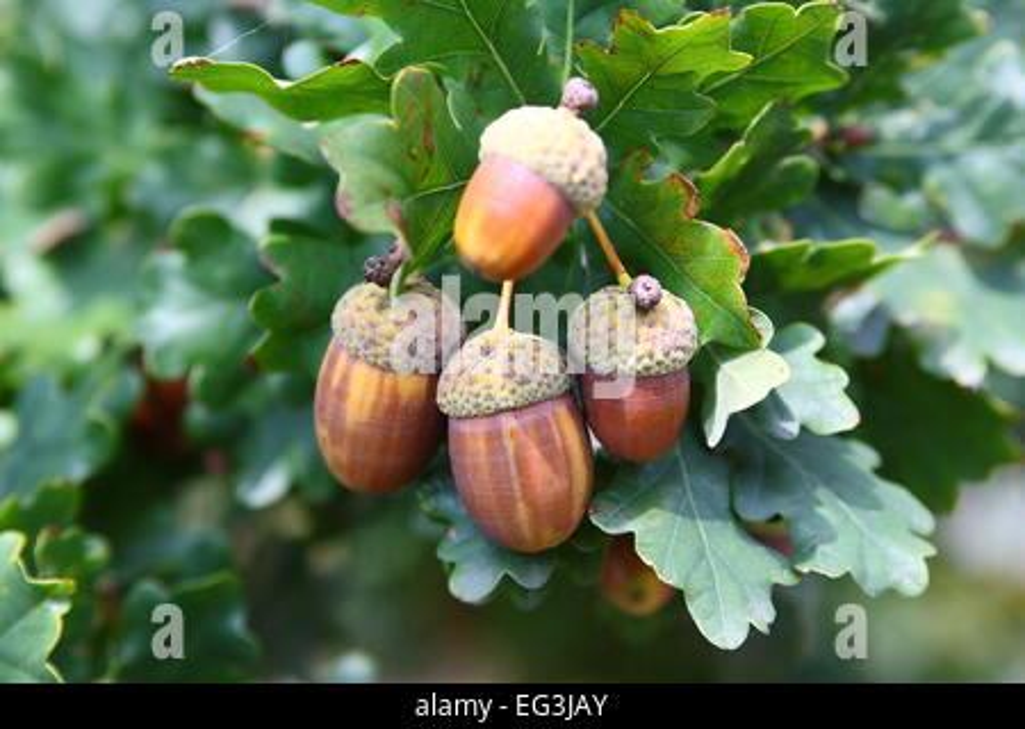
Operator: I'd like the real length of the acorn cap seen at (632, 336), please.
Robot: Approximately 1.7 centimetres
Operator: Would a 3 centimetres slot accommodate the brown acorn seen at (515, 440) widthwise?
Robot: Yes
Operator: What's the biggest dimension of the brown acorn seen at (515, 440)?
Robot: Approximately 3.0 centimetres
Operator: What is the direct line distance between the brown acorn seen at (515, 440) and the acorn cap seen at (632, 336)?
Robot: Approximately 2.1 centimetres
